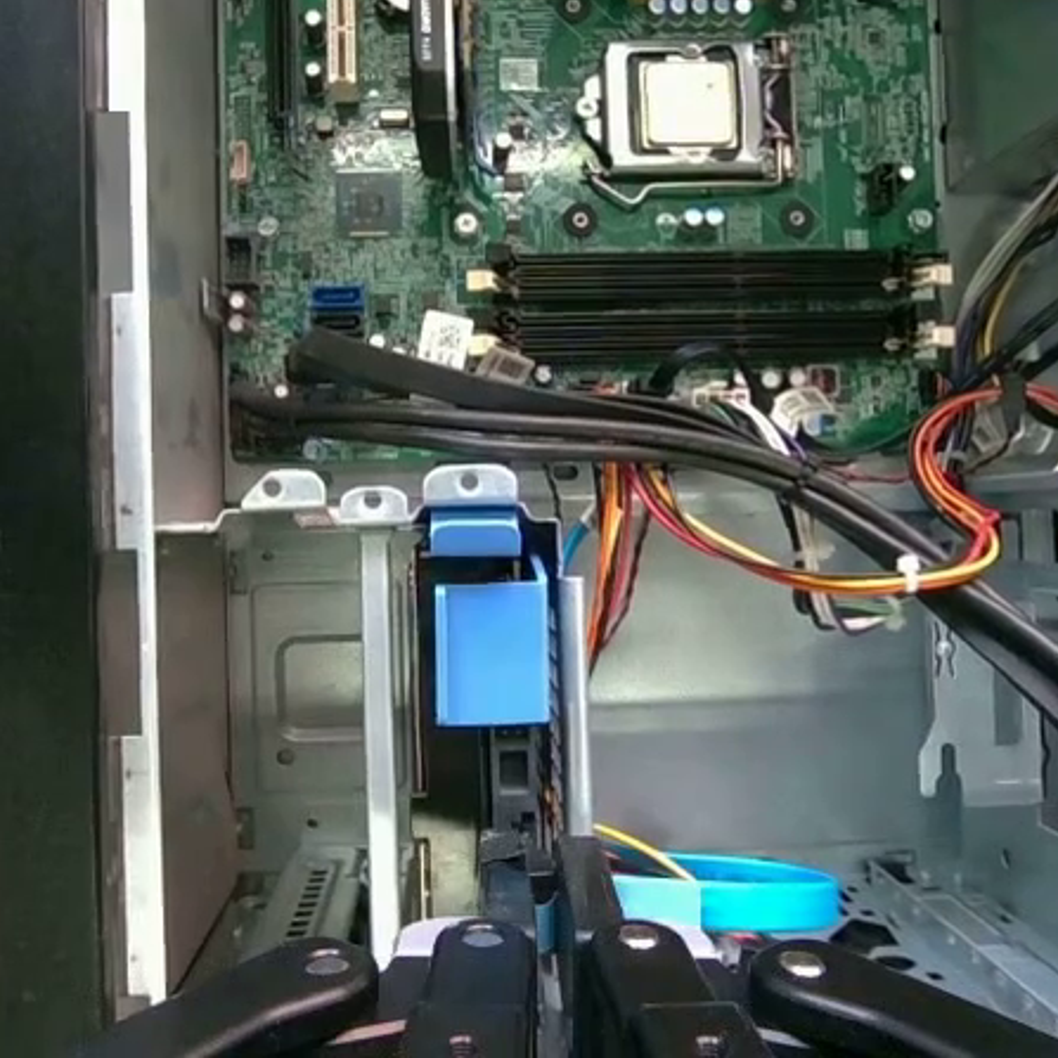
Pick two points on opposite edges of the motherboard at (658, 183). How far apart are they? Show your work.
True span ≈ 24.4 cm
Edges: (223, 183), (936, 183)
Span in pixels = 936 − 223 = 713 px
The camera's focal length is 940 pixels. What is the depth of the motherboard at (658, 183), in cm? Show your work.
Depth = focal length × true span ÷ span in pixels = 940 × 24.4 ÷ 713 = 32.2 cm
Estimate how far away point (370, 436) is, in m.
0.250
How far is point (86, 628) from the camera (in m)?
0.153
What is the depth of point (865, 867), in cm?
33.0
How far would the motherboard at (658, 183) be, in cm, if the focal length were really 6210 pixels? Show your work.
Depth = focal length × true span ÷ span in pixels = 6210 × 24.4 ÷ 713 = 212.5 cm
